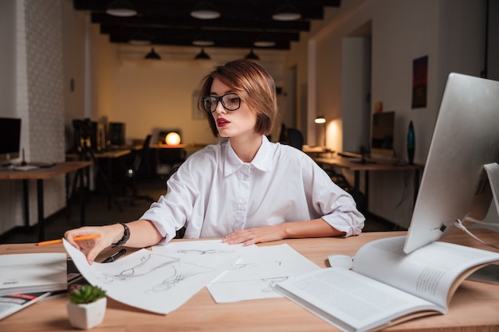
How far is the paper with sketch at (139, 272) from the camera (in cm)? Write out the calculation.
Endpoints: (62, 243), (238, 257)
Physical size ≈ 39.6 cm
Apparent size = √((238 − 62)² + (257 − 243)²) = 177 px
Focal length ≈ 440 px
Depth = focal length × physical size / apparent size = 440 × 39.6 / 177 = 98.4 cm
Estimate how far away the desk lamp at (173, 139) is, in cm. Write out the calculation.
Endpoints: (164, 138), (180, 138)
Physical size ≈ 35.4 cm
Apparent size = 180 − 164 = 16 px
Depth = focal length × physical size / apparent size = 440 × 35.4 / 16 = 973.5 cm
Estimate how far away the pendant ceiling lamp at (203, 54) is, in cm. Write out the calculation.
Endpoints: (194, 57), (210, 57)
Physical size ≈ 35.6 cm
Apparent size = 210 − 194 = 16 px
Depth = focal length × physical size / apparent size = 440 × 35.6 / 16 = 979.0 cm
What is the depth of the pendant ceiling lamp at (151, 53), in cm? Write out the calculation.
Endpoints: (144, 57), (161, 57)
Physical size ≈ 36.4 cm
Apparent size = 161 − 144 = 17 px
Depth = focal length × physical size / apparent size = 440 × 36.4 / 17 = 942.1 cm
